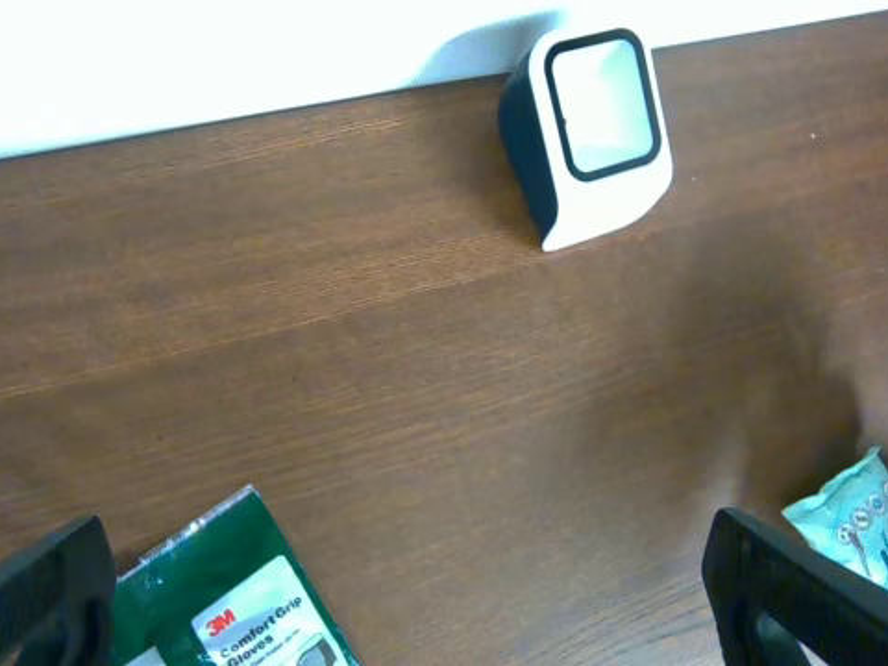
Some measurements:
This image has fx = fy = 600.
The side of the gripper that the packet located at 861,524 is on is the right.
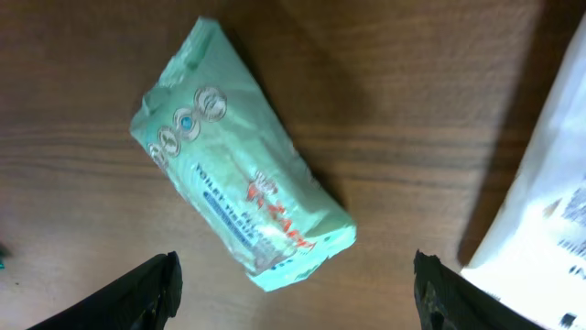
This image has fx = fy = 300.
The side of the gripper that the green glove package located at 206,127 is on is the left.
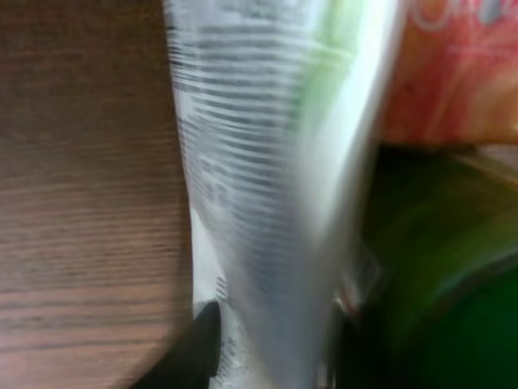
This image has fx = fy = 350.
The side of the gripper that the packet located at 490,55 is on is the right.
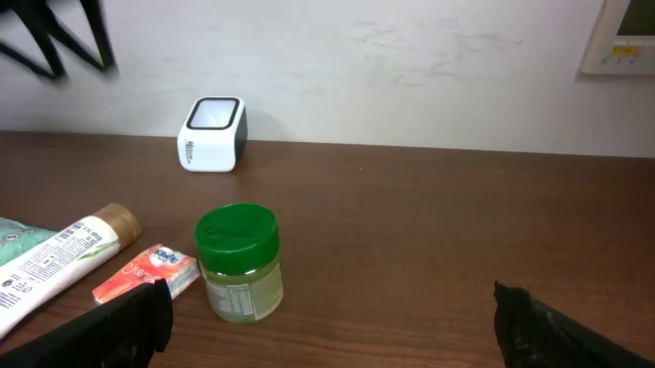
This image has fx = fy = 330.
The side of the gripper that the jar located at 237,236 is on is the left.
